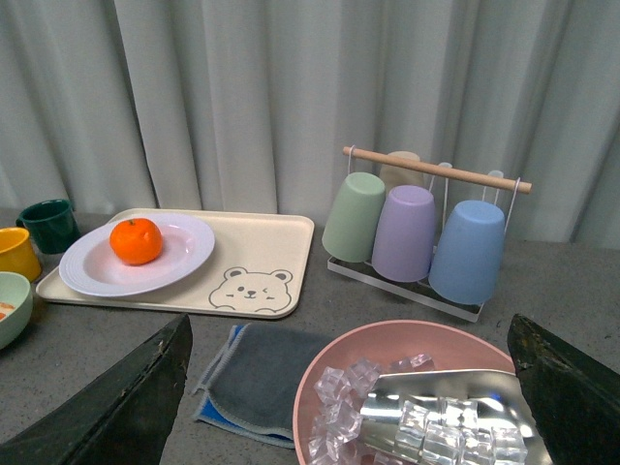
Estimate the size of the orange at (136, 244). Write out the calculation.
Actual size ≈ 7.2 cm
Opposite edges: (136, 218), (136, 264)
Size in pixels = 264 - 218 = 46 px
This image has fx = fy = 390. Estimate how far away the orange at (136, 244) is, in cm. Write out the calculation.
Distance from the camera = focal length · actual size / size in pixels = 390 · 7.2 / 46 = 61.0 cm
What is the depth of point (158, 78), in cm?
59.1
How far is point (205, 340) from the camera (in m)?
0.476
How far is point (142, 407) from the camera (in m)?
0.076
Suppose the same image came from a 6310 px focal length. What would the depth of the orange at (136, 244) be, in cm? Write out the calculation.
Distance from the camera = focal length · actual size / size in pixels = 6310 · 7.2 / 46 = 987.7 cm
